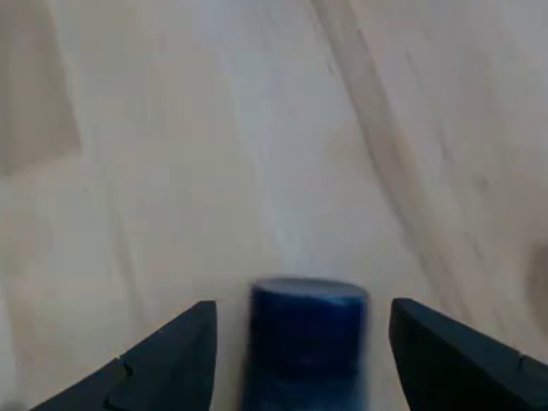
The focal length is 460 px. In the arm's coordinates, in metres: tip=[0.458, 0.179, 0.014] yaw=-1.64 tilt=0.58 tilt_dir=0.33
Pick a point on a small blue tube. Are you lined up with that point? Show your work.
Small blue tube: at (300, 364)
Spot straight below the gripper: (312, 314)
Offset right in the image ≈ -0.002 m
Offset up in the image ≈ -0.011 m
Image right, in the arm's axes = (cos(yaw), sin(yaw)) = (cos(-1.64), sin(-1.64)) = (-0.069, -0.998)
Image up, in the arm's axes = (-sin(yaw), cos(yaw)) = (0.998, -0.069)
Move = offset right × image right + offset up × image up = -0.002 × (-0.069, -0.998) + (-0.011) × (0.998, -0.069) = (-0.011, 0.003) m
Target = tip + move = (0.458, 0.179) + (-0.011, 0.003) = (0.447, 0.182) m
Length of the move = √((-0.011)² + 0.003²) = 0.011 m
Lined up (within 0.02 m)? 0.011 < 0.02, so yes
